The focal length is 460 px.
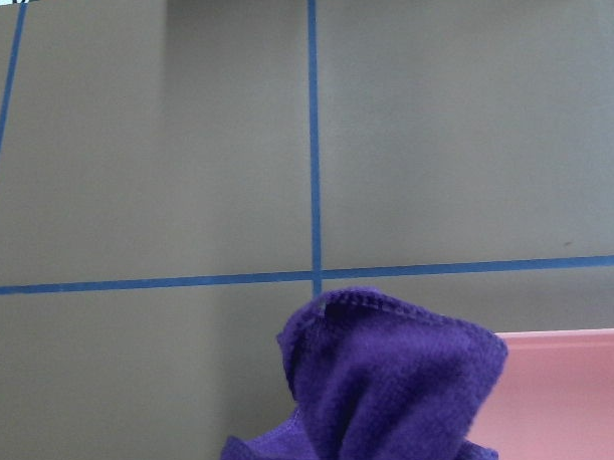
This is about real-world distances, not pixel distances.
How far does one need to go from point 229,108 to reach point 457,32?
290 mm

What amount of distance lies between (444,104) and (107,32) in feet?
1.472

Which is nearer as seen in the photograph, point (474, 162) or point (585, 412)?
point (585, 412)

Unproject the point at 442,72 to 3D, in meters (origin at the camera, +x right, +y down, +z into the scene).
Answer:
(0.159, -0.185, 0.545)

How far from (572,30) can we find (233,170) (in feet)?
1.406

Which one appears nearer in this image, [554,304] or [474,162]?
[554,304]

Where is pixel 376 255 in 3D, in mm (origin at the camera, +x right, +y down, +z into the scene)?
(75, 28, 498)

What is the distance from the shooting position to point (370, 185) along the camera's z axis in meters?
0.520

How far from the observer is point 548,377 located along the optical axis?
0.439 metres

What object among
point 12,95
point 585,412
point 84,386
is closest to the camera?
point 585,412

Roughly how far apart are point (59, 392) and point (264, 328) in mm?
230

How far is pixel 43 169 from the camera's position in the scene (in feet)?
1.887

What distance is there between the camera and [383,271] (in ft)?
1.618

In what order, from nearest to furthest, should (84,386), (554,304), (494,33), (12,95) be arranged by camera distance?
(554,304) < (84,386) < (494,33) < (12,95)

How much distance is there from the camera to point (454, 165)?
514 millimetres

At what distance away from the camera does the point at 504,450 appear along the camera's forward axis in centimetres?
42.4

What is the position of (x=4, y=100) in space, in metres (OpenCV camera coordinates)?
(-0.396, -0.169, 0.610)

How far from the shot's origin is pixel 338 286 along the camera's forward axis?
493 mm

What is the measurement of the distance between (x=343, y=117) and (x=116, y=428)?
1.377ft

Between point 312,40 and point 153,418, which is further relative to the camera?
point 312,40

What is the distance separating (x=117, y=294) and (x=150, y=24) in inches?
14.01

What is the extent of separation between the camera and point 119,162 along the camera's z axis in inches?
22.24

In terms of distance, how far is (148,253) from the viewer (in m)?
0.529
